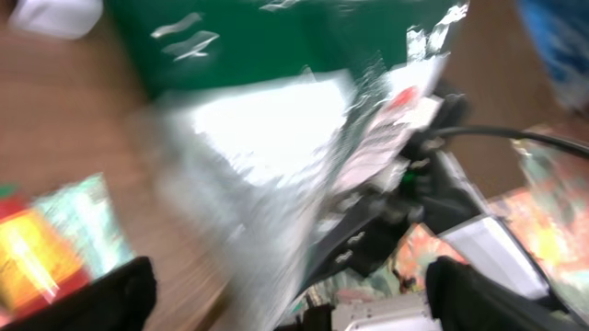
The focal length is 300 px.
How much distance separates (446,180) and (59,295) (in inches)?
14.48

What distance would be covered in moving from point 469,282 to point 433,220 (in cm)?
22.6

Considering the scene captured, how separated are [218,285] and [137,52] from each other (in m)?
0.438

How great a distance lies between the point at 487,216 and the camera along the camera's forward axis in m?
0.299

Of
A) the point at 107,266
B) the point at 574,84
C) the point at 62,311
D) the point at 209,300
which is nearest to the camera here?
the point at 62,311

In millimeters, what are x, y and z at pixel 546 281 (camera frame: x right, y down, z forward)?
(294, 135, 346)

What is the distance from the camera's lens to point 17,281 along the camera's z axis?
256 millimetres

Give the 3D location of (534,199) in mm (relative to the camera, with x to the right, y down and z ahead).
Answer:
(2255, 317, 2780)

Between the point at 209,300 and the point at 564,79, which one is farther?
the point at 564,79

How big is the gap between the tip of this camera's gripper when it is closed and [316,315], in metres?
0.510

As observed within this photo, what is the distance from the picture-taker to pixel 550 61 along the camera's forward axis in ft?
8.598

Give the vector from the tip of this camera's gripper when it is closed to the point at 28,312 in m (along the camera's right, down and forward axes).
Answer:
(-0.229, 0.093, 0.161)

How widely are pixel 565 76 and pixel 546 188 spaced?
3.304 ft

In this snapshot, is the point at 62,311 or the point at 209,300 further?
the point at 209,300

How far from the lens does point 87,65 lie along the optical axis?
1.450ft

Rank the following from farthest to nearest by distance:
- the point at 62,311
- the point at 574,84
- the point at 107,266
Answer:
the point at 574,84, the point at 107,266, the point at 62,311

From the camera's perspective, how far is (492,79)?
232.7 cm

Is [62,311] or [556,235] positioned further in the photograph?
[556,235]

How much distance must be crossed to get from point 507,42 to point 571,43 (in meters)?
0.814

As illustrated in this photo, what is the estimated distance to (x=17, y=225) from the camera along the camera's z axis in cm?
26.5

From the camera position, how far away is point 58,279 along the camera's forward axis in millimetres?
269

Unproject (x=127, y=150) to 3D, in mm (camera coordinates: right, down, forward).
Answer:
(-256, -25, 454)

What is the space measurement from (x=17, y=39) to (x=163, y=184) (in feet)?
0.850

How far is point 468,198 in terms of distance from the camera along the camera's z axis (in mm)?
280

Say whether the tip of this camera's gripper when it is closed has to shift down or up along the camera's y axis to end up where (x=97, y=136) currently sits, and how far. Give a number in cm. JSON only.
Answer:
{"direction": "up", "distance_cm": 7.6}

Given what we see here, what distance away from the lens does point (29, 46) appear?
37.7cm

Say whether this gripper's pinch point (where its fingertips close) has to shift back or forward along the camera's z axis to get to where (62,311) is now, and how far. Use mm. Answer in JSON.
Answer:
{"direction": "back", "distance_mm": 35}
